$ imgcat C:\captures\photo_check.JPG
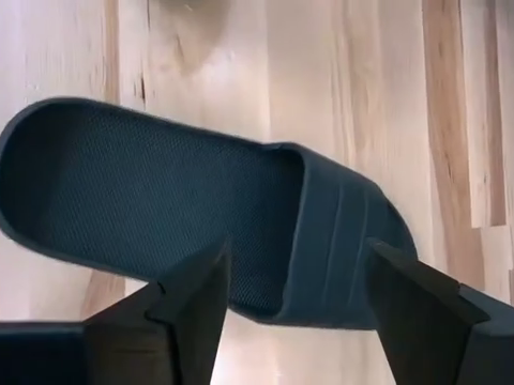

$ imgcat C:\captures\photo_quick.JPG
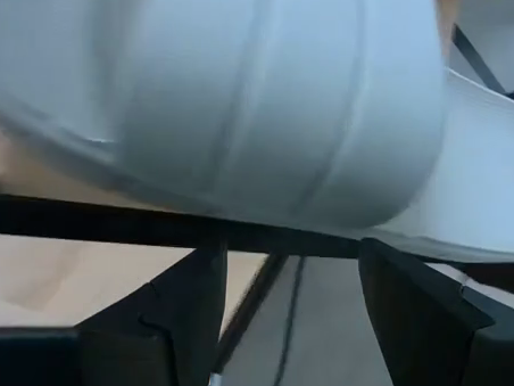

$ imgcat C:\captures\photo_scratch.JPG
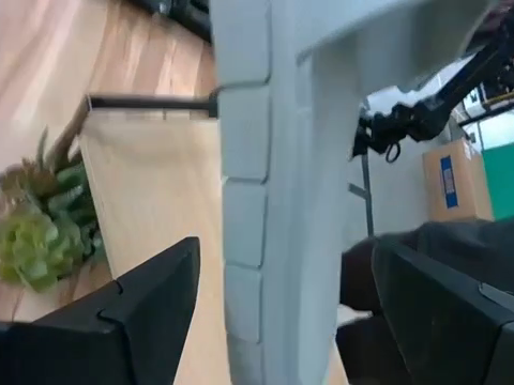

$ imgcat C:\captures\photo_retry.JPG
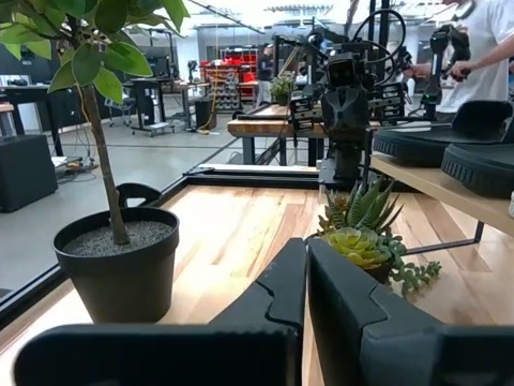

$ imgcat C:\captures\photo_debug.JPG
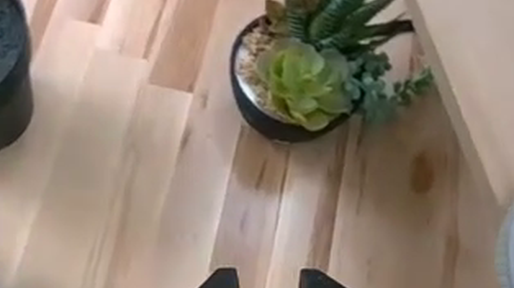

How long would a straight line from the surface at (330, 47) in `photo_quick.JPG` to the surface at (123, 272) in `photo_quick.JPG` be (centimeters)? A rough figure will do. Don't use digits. Twenty-five centimetres
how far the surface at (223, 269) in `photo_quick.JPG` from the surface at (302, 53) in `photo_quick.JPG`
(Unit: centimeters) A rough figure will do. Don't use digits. Six centimetres
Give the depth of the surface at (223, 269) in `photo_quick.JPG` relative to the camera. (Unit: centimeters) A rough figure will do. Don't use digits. Ten centimetres
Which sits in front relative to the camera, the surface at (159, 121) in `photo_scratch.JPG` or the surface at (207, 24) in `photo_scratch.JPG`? The surface at (159, 121) in `photo_scratch.JPG`
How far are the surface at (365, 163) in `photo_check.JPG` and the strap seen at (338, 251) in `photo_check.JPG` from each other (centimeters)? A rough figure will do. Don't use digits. Ten centimetres
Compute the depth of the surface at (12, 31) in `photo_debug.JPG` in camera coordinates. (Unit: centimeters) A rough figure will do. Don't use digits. Thirty-four centimetres
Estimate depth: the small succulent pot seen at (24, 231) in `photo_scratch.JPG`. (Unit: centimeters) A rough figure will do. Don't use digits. Twenty-seven centimetres
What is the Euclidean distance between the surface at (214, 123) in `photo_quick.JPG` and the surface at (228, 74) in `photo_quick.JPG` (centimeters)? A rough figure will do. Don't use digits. One centimetre
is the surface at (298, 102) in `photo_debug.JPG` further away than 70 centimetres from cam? No
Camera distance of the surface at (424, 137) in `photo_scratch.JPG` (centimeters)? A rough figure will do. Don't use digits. Seventy-five centimetres
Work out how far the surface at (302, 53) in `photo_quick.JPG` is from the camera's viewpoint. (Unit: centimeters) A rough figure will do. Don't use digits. Nine centimetres
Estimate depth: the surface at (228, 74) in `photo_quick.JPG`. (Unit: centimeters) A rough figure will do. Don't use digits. Nine centimetres
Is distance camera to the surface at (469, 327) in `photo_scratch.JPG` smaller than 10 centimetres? Yes
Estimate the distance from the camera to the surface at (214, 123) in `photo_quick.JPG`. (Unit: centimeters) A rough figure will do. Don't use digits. Nine centimetres
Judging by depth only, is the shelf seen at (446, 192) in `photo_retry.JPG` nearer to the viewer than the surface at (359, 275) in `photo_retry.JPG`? No
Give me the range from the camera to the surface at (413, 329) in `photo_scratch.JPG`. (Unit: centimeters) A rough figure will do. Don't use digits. Eight centimetres
